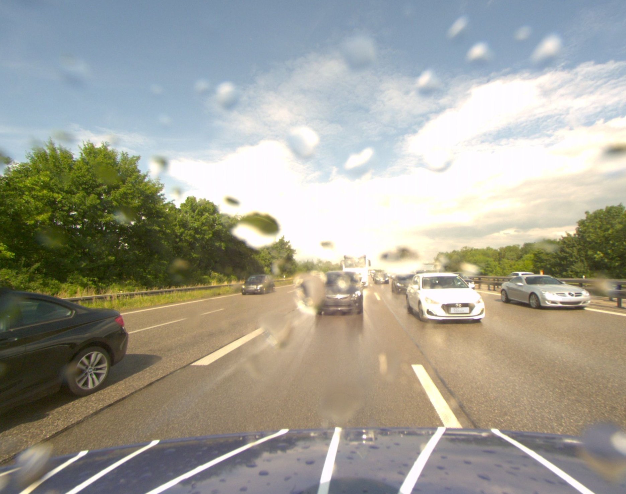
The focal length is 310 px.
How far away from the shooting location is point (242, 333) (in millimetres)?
8658

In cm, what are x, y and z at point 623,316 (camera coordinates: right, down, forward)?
(1024, 228, 903)

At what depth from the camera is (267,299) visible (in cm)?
2004

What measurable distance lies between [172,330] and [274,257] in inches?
1965

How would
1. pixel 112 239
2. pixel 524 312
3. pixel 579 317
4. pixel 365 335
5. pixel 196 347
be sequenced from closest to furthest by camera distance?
pixel 196 347 → pixel 365 335 → pixel 579 317 → pixel 524 312 → pixel 112 239

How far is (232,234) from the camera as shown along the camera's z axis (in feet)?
107

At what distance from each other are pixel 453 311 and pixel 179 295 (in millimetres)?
17675

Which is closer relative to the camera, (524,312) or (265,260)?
(524,312)

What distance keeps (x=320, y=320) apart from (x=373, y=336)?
128 inches

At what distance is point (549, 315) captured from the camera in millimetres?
9913

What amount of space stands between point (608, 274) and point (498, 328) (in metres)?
47.9

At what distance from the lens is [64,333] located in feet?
13.1

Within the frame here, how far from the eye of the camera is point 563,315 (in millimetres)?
9777

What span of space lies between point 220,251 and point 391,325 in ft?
95.4

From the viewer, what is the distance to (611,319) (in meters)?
8.51

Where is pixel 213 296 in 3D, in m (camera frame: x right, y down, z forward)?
(-7.48, 3.85, 23.83)

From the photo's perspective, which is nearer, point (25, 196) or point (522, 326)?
point (522, 326)

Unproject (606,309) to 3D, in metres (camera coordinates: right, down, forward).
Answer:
(11.49, 2.42, 10.80)

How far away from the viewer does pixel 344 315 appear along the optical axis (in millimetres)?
11806

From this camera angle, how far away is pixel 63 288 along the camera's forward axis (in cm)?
1687

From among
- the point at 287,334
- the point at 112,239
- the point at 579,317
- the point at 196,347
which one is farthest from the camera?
the point at 112,239

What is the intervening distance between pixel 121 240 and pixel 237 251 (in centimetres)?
1527

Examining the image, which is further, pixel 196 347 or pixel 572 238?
pixel 572 238
